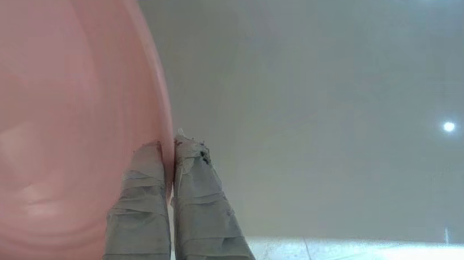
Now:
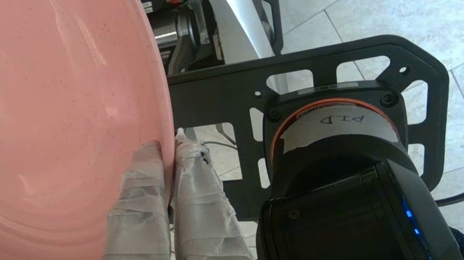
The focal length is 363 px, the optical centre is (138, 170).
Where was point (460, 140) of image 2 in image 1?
[297, 254]
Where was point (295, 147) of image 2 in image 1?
out of view
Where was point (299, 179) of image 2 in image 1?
out of view
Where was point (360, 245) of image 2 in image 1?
out of view
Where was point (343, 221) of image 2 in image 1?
out of view
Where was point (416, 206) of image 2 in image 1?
out of view
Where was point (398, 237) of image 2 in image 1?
out of view
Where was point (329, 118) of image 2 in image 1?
out of view
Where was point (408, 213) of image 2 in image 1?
out of view
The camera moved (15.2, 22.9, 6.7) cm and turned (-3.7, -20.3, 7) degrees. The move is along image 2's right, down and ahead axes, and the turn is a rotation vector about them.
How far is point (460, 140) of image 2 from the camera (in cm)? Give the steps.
Match in image 1: (297, 254)
Lens distortion: too large to triangulate
Depth ~ 104.2 cm
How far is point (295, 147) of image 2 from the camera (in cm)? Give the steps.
Match in image 1: out of view, so can't triangulate
Depth ~ 25.7 cm
